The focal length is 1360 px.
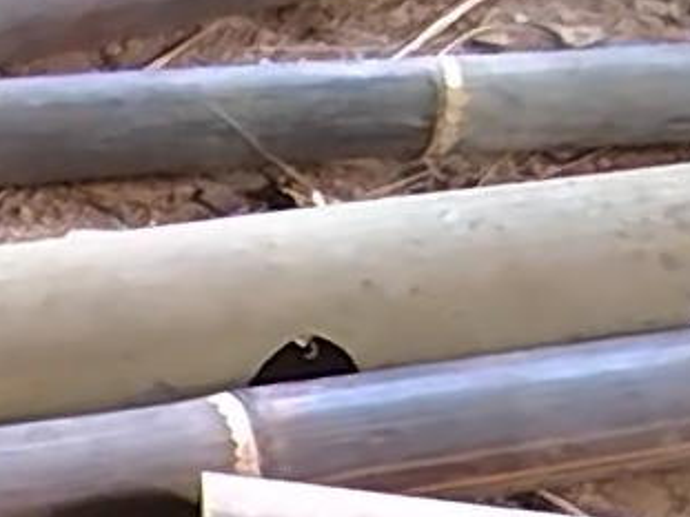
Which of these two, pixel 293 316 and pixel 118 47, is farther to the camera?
pixel 118 47

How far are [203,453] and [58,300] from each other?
0.286 feet

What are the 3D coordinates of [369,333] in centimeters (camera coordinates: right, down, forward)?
(1.0, 3.2, 57.9)

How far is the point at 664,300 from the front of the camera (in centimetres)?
62.9

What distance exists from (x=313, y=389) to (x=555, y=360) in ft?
0.38

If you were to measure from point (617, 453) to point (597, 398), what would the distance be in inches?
1.03

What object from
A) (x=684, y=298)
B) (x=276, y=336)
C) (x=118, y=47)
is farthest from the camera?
(x=118, y=47)

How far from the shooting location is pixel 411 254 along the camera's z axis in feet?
1.92

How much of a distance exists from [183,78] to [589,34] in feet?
1.05

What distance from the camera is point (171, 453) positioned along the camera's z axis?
0.51 metres

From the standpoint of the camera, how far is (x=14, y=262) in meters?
0.54

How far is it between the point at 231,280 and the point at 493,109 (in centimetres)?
25.5

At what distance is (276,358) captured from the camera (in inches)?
22.23

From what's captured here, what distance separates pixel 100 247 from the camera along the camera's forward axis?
1.842ft

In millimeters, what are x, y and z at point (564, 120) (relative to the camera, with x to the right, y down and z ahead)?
(120, -75, 773)

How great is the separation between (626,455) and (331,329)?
0.14 meters

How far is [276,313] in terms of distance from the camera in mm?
558

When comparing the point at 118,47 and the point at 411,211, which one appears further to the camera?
the point at 118,47

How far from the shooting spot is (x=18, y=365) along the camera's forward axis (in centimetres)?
52.5

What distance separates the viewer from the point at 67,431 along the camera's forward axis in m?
0.52

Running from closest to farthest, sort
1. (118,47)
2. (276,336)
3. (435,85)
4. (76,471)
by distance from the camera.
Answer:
(76,471) → (276,336) → (435,85) → (118,47)

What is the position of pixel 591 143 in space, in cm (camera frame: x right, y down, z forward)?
(14.0, -6.6, 80.9)

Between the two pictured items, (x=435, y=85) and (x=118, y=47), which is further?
(x=118, y=47)
